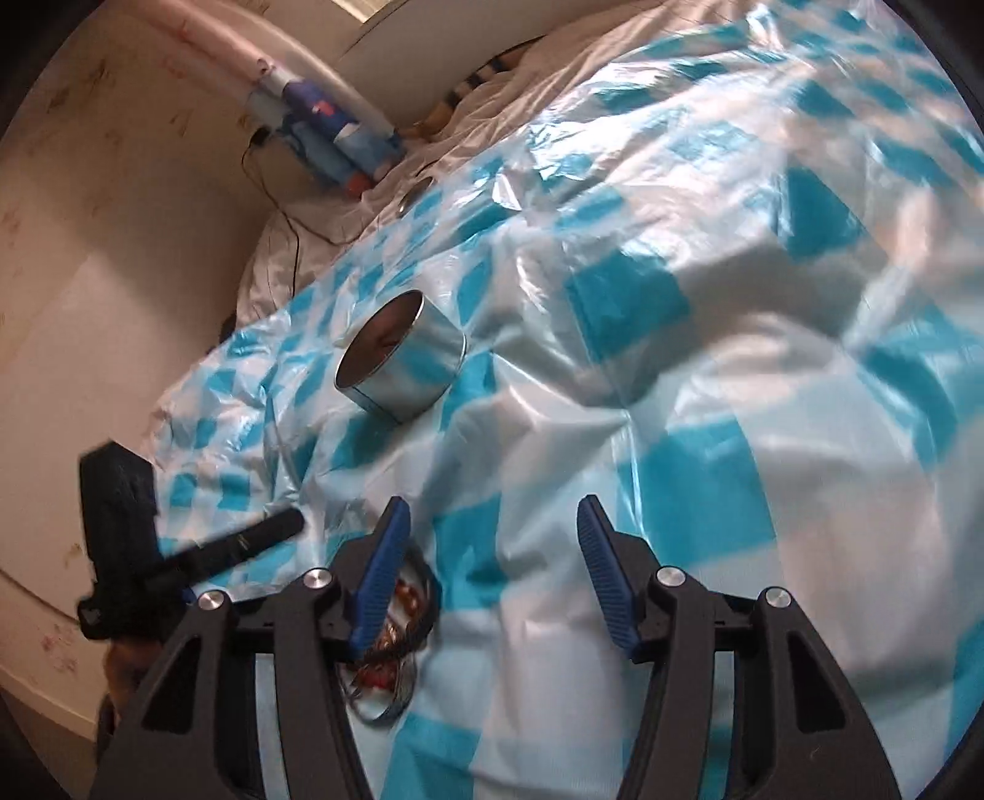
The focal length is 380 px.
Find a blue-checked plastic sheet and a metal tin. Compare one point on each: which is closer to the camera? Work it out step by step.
Blue-checked plastic sheet: at (712, 282), depth ≈ 14.1 cm
Metal tin: at (404, 357), depth ≈ 24.6 cm
Comparison: 14.1 < 24.6
Answer: blue-checked plastic sheet
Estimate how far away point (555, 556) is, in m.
0.14
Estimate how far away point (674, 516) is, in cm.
11.5
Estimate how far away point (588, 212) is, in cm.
23.5
